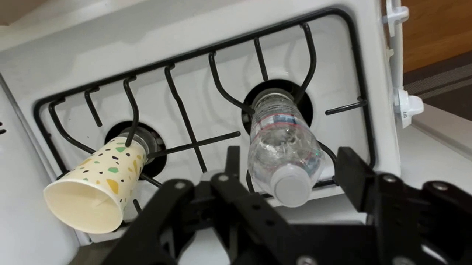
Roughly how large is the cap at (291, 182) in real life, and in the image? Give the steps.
True size ≈ 3.0 cm
Opposite edges: (284, 205), (297, 165)
Apparent size = √((297 − 284)² + (205 − 165)²) = 42 px
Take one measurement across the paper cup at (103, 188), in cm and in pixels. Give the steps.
True size ≈ 8.0 cm
Opposite edges: (84, 161), (123, 215)
Apparent size = √((123 − 84)² + (215 − 161)²) = 67 px
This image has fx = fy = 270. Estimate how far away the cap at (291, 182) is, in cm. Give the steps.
Depth = focal length × true size ÷ apparent size = 270 × 3.0 ÷ 42 = 19.3 cm
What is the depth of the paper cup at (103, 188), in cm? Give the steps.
Depth = focal length × true size ÷ apparent size = 270 × 8.0 ÷ 67 = 32.2 cm
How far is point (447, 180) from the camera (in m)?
0.414
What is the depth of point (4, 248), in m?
0.359
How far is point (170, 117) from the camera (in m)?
0.398
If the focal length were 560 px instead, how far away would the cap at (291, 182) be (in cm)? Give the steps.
Depth = focal length × true size ÷ apparent size = 560 × 3.0 ÷ 42 = 40.0 cm
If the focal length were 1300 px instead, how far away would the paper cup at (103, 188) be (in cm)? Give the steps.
Depth = focal length × true size ÷ apparent size = 1300 × 8.0 ÷ 67 = 155.2 cm
